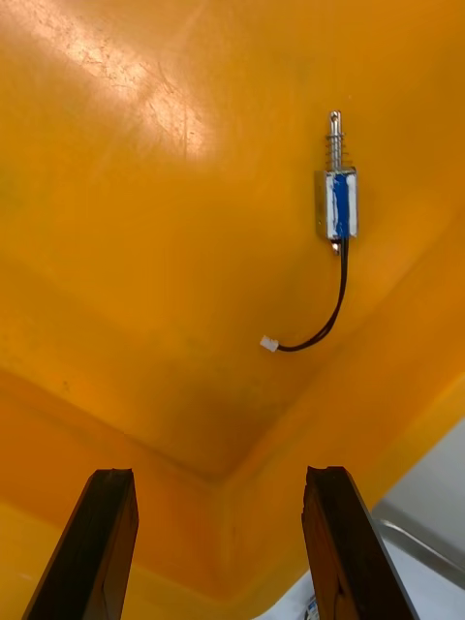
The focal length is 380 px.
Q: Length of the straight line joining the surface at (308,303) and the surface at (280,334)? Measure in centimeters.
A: 2.2
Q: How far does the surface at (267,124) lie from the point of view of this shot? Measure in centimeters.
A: 16.9
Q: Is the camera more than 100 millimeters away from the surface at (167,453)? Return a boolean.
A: True
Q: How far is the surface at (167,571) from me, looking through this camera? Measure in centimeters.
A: 16.4
